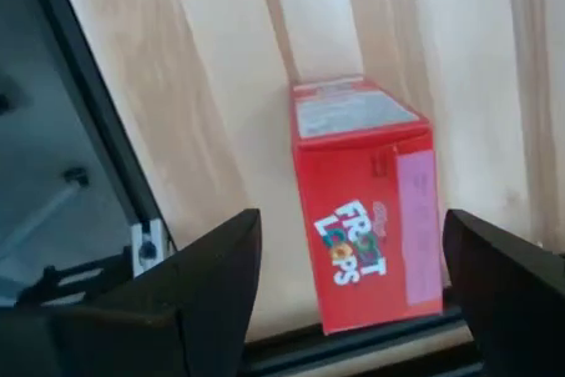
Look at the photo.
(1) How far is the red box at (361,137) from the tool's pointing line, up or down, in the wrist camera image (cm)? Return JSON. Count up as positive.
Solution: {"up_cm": 2.0}
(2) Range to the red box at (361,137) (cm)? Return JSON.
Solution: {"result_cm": 11.8}
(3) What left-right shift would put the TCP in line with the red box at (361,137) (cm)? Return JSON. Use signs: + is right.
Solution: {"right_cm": 0.2}
